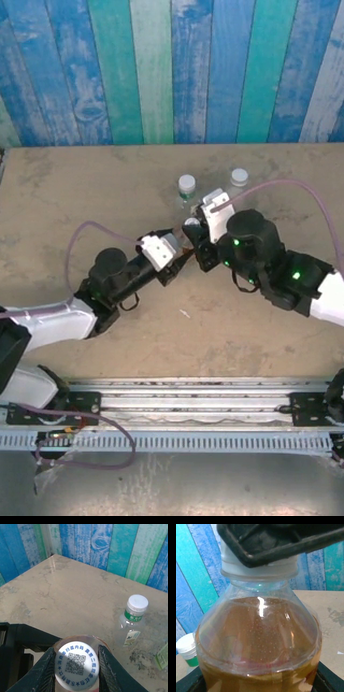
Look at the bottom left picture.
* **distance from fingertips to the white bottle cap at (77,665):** 0.015 m
